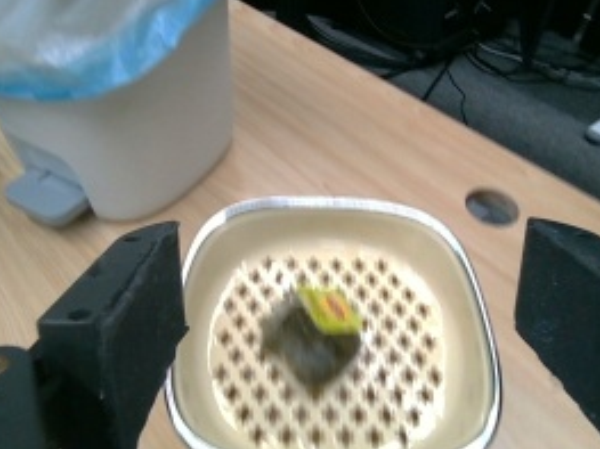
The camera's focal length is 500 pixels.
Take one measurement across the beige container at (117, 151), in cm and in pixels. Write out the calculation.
Actual size ≈ 19.5 cm
Opposite edges: (23, 173), (231, 87)
Apparent size = sqrt((231 - 23)^2 + (173 - 87)^2) = 225 px
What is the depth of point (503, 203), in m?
0.463
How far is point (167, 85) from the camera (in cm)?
37.2
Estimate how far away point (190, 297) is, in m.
0.233
